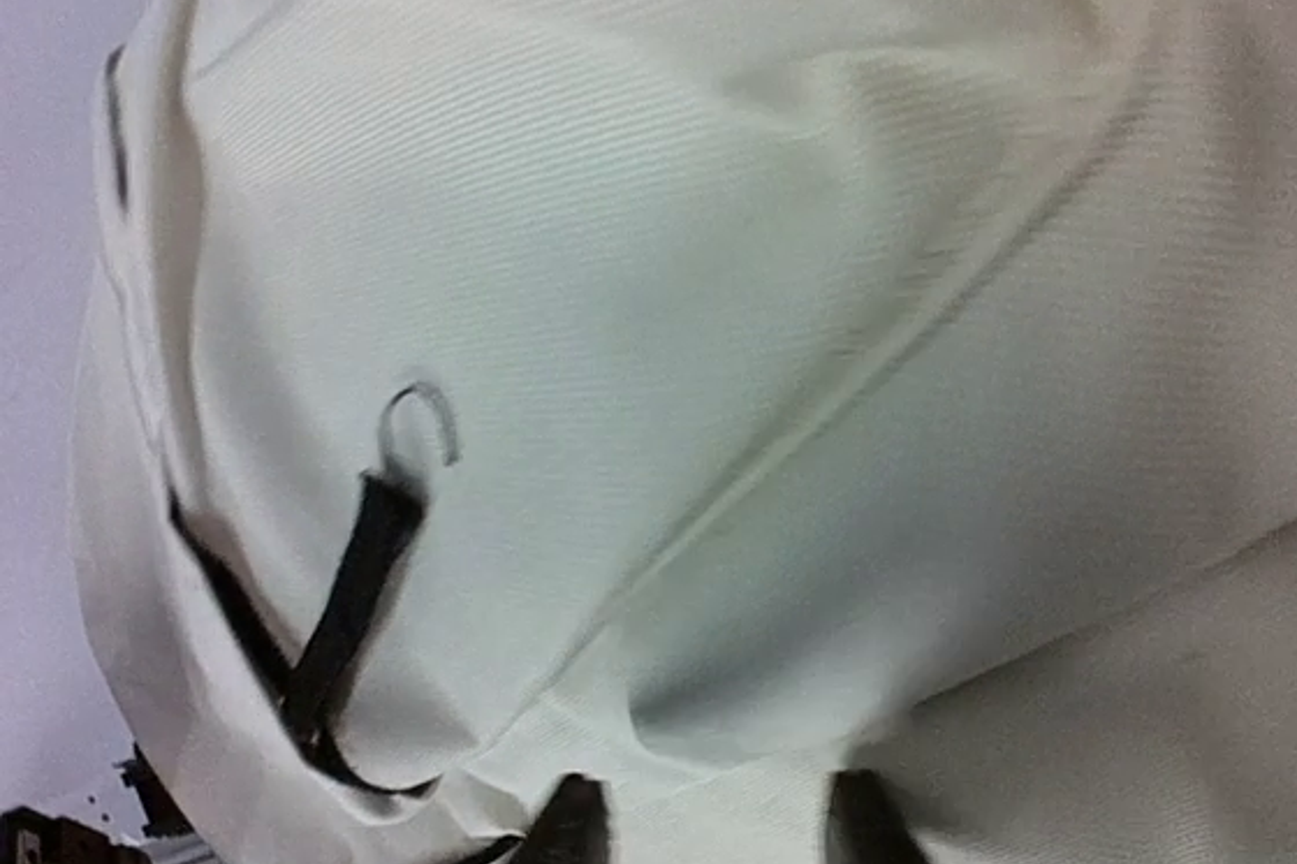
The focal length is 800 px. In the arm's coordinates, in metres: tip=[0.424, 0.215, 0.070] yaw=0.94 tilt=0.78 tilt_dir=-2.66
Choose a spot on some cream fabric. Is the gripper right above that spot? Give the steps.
Cream fabric: pixel (765, 306)
Going straight down, the gripper lands at: (780, 772)
Offset right in the picture ≈ 0.009 m
Offset up in the picture ≈ 0.062 m
Picture right, in the arm's axes = (cos(yaw), sin(yaw)) = (cos(0.94), sin(0.94)) = (0.590, 0.808)
Picture up, in the arm's axes = (-sin(yaw), cos(yaw)) = (-0.808, 0.590)
Move = offset right × picture right + offset up × picture up = 0.009 × (0.590, 0.808) + 0.062 × (-0.808, 0.590) = (-0.045, 0.044) m
Target = tip + move = (0.424, 0.215) + (-0.045, 0.044) = (0.379, 0.259) m
Distance to move = √((-0.045)² + 0.044²) = 0.063 m
Lined up (within 0.02 m)? 0.063 ≥ 0.02, so no
